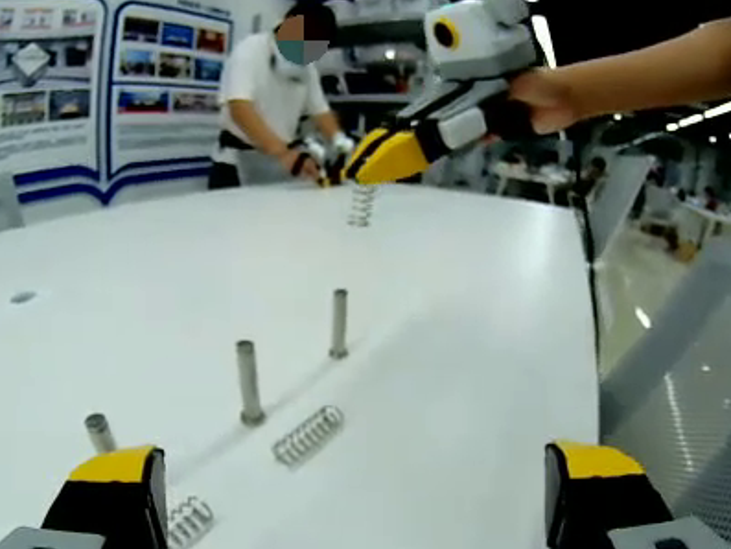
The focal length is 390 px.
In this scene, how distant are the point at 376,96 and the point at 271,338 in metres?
2.209

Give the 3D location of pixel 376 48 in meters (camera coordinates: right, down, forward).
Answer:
(0.127, -2.178, 3.331)

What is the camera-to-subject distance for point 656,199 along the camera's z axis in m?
4.474

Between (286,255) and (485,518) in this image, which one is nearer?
(485,518)

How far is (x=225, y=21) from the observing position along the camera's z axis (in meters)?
2.256

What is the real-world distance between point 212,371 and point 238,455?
99 mm

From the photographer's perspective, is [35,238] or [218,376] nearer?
[218,376]

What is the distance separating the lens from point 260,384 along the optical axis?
28.1 cm

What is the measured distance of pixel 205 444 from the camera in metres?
0.211

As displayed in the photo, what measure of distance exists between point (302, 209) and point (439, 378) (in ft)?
2.544

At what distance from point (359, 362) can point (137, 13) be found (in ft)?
8.265

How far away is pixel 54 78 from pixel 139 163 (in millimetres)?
800

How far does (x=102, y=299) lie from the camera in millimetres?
387

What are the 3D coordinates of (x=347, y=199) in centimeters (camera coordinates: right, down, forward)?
(-5.6, -22.9, 118.2)

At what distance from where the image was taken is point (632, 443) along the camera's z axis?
220 millimetres

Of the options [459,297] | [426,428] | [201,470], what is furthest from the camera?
[459,297]

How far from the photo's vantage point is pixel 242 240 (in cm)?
66.8

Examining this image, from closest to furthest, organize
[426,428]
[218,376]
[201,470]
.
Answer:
[201,470] → [426,428] → [218,376]

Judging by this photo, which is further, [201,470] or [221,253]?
[221,253]

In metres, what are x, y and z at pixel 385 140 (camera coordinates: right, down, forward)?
(0.016, -0.101, 0.283)

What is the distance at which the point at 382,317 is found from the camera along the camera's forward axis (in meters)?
0.408

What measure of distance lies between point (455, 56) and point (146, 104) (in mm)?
2378

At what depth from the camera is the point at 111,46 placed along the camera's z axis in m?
1.614
